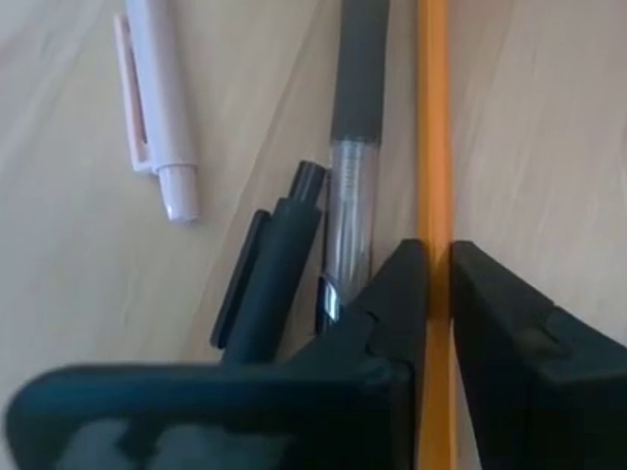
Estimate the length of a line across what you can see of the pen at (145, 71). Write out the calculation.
Actual size ~ 1.2 cm
Endpoints: (122, 76), (179, 66)
Size in pixels = sqrt((179 - 122)**2 + (76 - 66)**2) = 58 px
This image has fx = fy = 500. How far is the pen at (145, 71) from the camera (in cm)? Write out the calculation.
Distance = focal length * actual size / size in pixels = 500 * 1.2 / 58 = 10.3 cm
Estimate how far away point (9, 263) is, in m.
0.094
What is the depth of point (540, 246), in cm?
10.7
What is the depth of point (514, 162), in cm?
11.0
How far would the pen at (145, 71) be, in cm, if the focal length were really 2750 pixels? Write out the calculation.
Distance = focal length * actual size / size in pixels = 2750 * 1.2 / 58 = 56.9 cm
